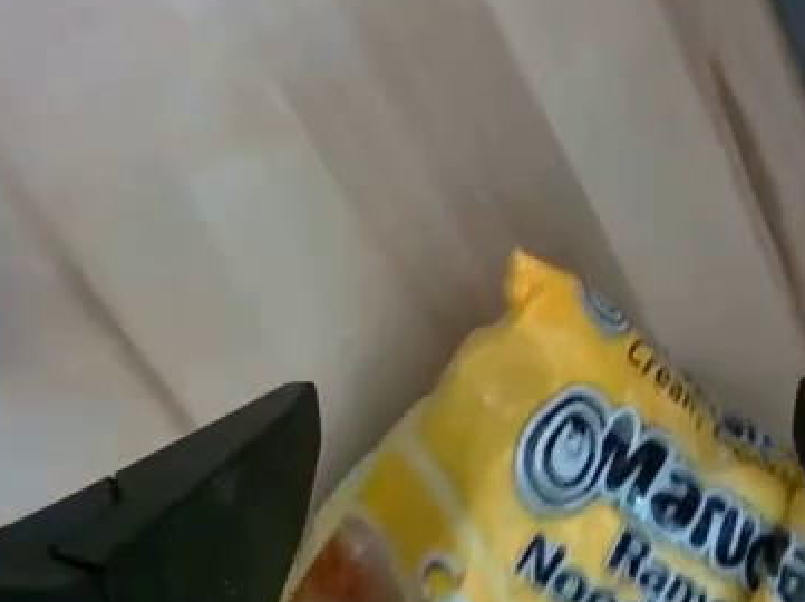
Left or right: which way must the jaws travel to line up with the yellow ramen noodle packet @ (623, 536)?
right

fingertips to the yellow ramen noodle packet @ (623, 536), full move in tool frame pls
right: 11 mm, down: 32 mm, forward: 13 mm

